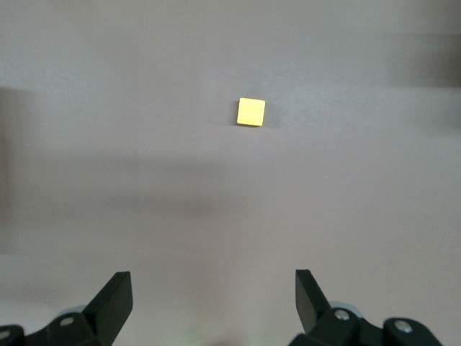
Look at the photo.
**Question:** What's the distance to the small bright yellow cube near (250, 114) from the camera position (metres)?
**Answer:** 0.545 m

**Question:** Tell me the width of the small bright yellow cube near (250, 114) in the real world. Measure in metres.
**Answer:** 0.048 m

